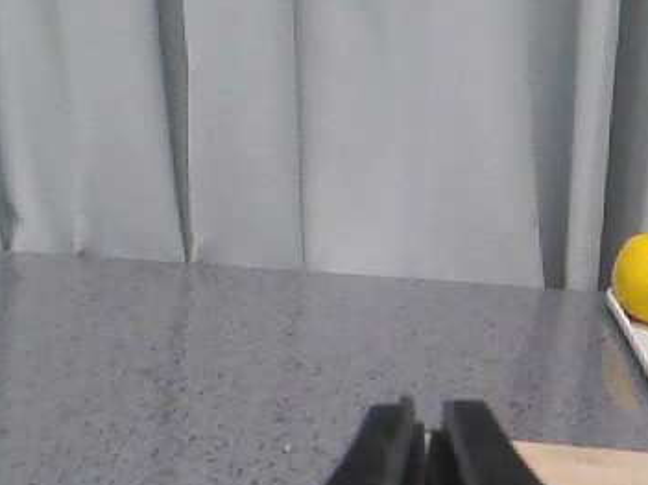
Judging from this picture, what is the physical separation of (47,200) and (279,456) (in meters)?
0.399

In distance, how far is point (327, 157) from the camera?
70.3 cm

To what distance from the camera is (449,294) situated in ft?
2.220

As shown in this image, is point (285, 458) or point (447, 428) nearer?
point (447, 428)

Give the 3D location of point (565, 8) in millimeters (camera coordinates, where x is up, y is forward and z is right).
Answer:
(176, 668, 181)

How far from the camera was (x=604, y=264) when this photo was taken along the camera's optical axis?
28.12 inches

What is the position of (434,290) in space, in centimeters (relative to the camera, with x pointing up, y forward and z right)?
(-3.6, 68.1, 8.4)

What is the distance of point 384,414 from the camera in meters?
0.117

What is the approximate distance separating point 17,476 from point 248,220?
0.357 meters

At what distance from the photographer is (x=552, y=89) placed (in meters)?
0.682

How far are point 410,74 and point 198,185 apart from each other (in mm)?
183

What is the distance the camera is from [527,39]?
0.672 metres

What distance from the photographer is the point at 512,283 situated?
27.92 inches

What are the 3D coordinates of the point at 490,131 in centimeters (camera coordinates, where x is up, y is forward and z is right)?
(8.5, 68.4, 12.7)

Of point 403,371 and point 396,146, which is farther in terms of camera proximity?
point 396,146

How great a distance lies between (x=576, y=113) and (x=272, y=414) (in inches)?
14.26

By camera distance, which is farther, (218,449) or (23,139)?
(23,139)

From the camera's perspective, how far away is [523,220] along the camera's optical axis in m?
0.697

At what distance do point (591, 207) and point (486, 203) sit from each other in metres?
0.082

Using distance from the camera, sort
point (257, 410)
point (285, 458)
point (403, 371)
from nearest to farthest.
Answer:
point (285, 458) < point (257, 410) < point (403, 371)

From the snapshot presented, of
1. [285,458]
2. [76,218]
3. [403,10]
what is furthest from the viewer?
[76,218]

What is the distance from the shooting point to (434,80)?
68.0 cm

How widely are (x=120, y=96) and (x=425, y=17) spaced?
0.234 meters
